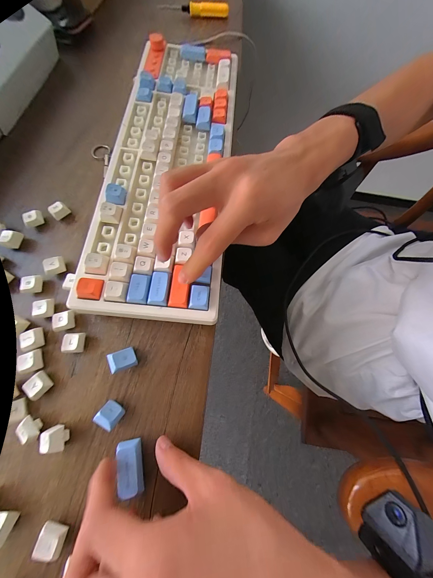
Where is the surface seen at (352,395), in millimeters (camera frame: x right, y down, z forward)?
(225, 176, 348)

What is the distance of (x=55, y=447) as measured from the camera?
0.17 m

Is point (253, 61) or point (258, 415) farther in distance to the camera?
point (258, 415)

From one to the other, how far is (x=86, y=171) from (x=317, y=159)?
0.898 ft

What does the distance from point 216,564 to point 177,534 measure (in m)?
0.02

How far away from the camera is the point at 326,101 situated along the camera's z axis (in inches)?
23.79

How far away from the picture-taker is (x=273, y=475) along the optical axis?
778 mm

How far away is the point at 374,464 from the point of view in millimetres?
241

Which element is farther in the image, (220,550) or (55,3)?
(55,3)

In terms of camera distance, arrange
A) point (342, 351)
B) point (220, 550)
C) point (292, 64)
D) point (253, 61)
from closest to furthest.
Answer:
point (220, 550)
point (342, 351)
point (253, 61)
point (292, 64)

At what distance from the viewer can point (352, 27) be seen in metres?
0.50

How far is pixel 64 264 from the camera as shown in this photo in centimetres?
22.6

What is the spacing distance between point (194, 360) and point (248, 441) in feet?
2.62

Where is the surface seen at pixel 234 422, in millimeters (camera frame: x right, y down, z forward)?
(72, 526, 835)

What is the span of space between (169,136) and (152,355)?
252 mm

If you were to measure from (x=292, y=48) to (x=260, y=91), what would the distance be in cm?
9.0

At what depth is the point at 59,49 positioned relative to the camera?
34.7cm

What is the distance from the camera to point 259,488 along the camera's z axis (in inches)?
29.67

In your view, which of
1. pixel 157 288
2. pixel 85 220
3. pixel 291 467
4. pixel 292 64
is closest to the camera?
pixel 157 288

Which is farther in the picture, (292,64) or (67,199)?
(292,64)

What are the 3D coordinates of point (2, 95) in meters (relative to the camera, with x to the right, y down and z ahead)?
(-0.259, -0.234, 0.255)

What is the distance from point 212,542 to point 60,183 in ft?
1.19

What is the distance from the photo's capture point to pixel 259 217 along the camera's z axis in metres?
0.15
